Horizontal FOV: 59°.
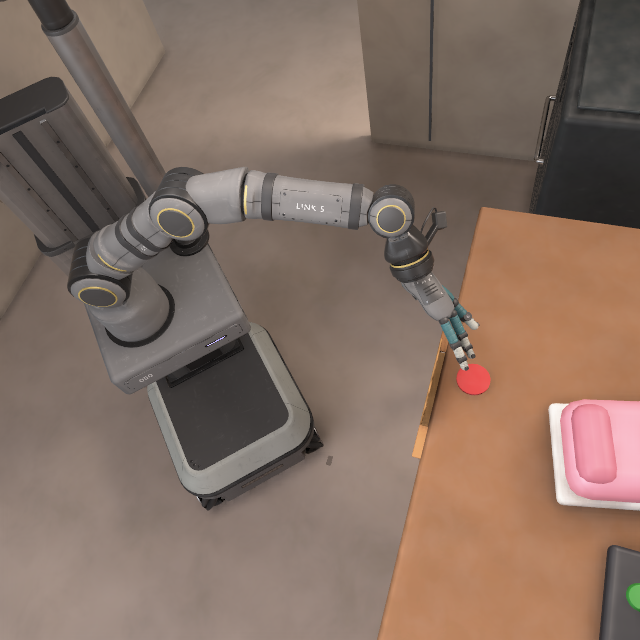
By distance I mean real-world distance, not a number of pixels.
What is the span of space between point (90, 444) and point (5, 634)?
0.598 meters

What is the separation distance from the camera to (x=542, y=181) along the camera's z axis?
5.074ft

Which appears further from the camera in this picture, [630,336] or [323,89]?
[323,89]

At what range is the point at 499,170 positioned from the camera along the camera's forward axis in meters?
2.254

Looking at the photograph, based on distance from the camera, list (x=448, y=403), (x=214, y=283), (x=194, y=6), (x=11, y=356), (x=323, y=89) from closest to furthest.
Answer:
(x=448, y=403), (x=214, y=283), (x=11, y=356), (x=323, y=89), (x=194, y=6)

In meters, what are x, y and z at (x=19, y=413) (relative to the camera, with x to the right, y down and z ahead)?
(-1.095, 0.341, 2.075)

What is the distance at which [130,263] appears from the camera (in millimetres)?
942

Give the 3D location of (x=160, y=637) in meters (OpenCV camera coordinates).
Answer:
(-0.462, 0.921, 1.650)

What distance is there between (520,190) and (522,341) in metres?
1.315

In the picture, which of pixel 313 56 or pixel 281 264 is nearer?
pixel 281 264

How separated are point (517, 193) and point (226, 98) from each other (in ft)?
4.689

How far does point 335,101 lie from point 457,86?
69.5 centimetres

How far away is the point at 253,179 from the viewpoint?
796mm

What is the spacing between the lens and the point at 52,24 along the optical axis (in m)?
0.771

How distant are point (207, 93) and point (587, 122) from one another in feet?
6.407

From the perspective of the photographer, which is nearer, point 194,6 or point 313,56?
point 313,56

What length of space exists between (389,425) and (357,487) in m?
0.222

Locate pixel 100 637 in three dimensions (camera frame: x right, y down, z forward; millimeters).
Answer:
(-646, 935, 1676)

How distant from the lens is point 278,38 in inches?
112.60

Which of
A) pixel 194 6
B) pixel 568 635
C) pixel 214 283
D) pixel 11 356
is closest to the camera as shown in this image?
pixel 568 635

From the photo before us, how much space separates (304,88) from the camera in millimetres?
2656

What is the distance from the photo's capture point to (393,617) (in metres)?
0.881

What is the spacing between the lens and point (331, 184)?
2.619 feet
